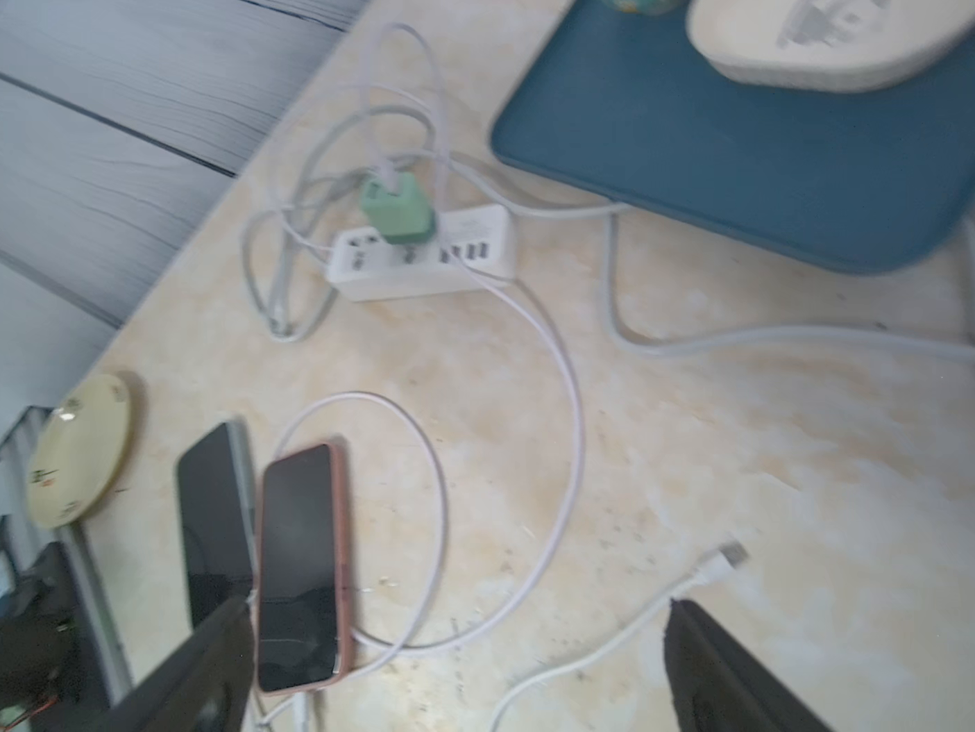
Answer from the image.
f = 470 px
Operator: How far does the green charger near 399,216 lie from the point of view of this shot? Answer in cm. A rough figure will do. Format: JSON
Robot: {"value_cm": 33}
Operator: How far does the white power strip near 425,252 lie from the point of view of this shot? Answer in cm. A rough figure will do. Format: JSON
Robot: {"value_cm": 35}
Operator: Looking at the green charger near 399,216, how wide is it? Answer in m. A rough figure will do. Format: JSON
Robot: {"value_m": 0.04}
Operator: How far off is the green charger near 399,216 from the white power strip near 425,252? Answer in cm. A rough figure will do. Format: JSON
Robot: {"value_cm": 3}
